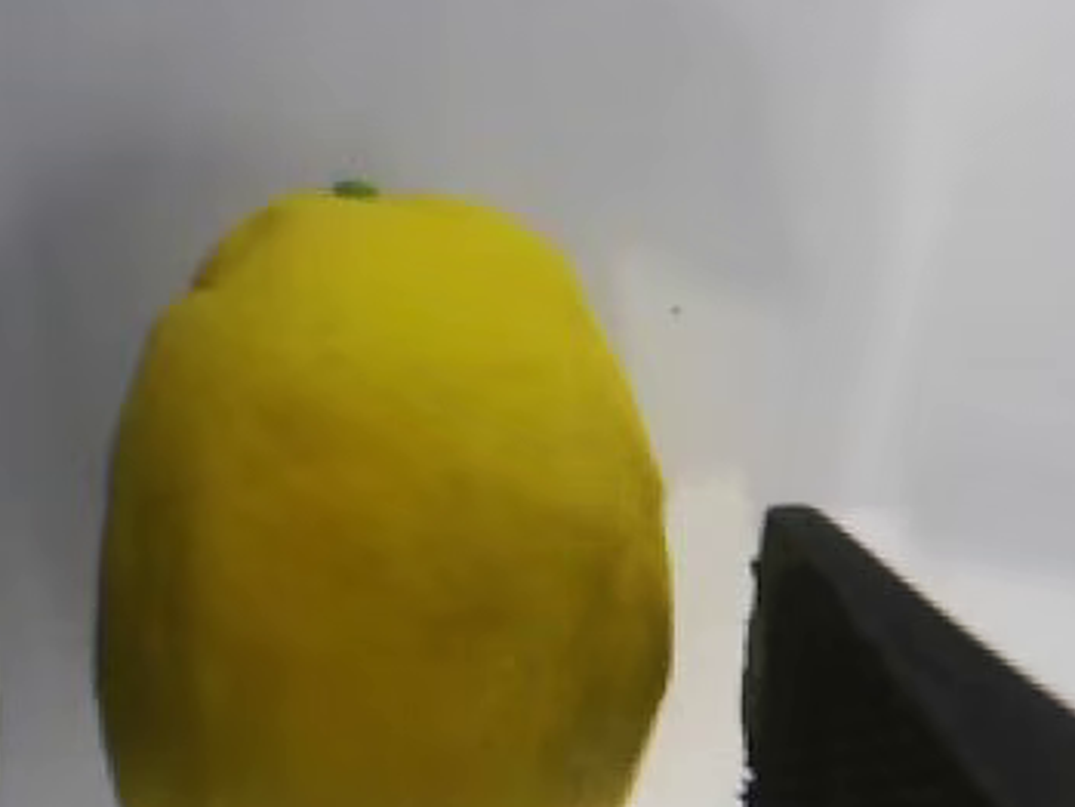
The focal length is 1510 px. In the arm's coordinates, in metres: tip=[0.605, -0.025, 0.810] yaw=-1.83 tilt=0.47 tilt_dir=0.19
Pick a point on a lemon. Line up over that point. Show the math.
Lemon: pixel (383, 602)
Going straight down, the gripper lands at: (359, 616)
Offset right in the image ≈ 0.004 m
Offset up in the image ≈ 0.004 m
Image right, in the arm's axes = (cos(yaw), sin(yaw)) = (cos(-1.83), sin(-1.83)) = (-0.256, -0.967)
Image up, in the arm's axes = (-sin(yaw), cos(yaw)) = (0.967, -0.256)
Move = offset right × image right + offset up × image up = 0.004 × (-0.256, -0.967) + 0.004 × (0.967, -0.256) = (0.003, -0.005) m
Target = tip + move = (0.605, -0.025) + (0.003, -0.005) = (0.608, -0.030) m
Length of the move = √(0.003² + (-0.005)²) = 0.006 m
Already lined up (within 0.02 m)? 0.006 < 0.02, so yes
